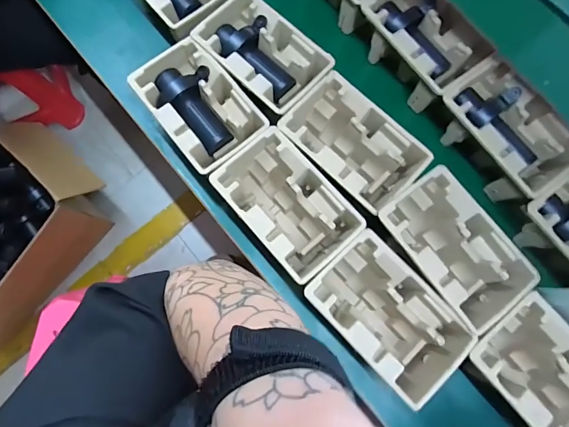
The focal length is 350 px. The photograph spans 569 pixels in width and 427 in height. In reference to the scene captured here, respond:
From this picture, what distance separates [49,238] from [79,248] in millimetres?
107

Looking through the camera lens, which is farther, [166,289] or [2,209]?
[2,209]

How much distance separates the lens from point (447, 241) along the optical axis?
0.606 meters

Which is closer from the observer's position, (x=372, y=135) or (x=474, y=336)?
(x=474, y=336)

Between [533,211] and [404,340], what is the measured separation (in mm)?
290

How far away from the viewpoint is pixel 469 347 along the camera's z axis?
0.532 metres

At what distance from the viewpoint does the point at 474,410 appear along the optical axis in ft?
1.957

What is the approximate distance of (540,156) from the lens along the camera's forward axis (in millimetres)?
639

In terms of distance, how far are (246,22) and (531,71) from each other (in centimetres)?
96.6

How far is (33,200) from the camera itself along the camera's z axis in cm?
103.7

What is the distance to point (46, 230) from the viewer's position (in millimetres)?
990

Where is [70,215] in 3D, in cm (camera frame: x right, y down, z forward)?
(-64.9, 0.6, 103.1)

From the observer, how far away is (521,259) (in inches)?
21.92

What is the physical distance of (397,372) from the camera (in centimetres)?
51.8

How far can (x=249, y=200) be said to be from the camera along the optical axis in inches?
25.40

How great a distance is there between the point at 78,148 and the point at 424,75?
4.852 ft

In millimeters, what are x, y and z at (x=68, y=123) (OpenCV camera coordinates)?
(-918, -384, 1425)

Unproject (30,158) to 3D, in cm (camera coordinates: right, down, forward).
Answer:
(-77.2, -16.6, 101.9)

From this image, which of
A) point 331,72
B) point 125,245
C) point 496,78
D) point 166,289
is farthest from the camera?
point 125,245

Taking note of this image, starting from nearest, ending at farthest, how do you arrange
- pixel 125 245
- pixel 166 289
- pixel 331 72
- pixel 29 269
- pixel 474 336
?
1. pixel 166 289
2. pixel 474 336
3. pixel 331 72
4. pixel 29 269
5. pixel 125 245

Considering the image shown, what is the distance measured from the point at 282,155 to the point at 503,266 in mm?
387

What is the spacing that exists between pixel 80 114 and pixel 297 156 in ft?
4.248
